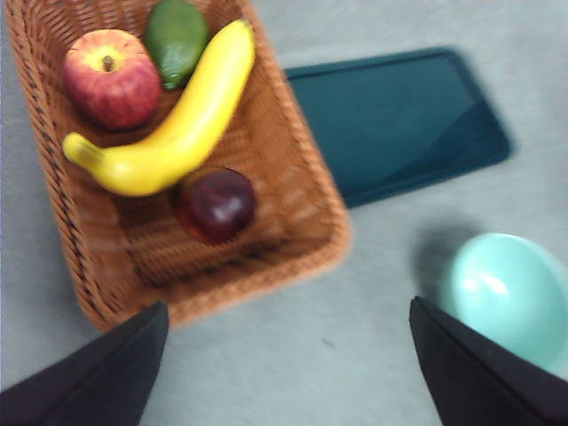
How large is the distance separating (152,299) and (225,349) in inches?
2.98

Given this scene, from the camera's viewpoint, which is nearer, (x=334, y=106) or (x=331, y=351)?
(x=331, y=351)

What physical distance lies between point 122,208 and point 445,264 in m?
0.302

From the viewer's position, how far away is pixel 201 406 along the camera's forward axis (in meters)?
0.302

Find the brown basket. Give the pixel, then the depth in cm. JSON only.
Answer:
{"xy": [301, 178], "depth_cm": 33.6}

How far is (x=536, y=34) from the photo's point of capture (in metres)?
0.566

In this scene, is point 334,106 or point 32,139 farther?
point 334,106

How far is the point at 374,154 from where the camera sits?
41.8cm

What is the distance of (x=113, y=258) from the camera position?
0.290 metres

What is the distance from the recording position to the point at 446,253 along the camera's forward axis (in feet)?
1.325

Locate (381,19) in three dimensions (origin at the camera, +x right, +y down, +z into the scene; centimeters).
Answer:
(11.0, -23.7, 49.4)

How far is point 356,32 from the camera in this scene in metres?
0.475

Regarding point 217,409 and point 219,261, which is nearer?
point 217,409

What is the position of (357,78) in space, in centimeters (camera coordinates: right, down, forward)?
(7.4, -15.0, 44.8)

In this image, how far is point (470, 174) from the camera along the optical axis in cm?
44.5

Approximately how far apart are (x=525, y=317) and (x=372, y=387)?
0.170 metres

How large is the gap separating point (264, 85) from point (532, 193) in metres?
0.328

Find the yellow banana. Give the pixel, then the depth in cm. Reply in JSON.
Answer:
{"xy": [181, 124], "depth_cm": 31.8}

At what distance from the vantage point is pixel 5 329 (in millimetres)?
286

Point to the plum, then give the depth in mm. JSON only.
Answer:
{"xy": [216, 204], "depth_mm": 286}
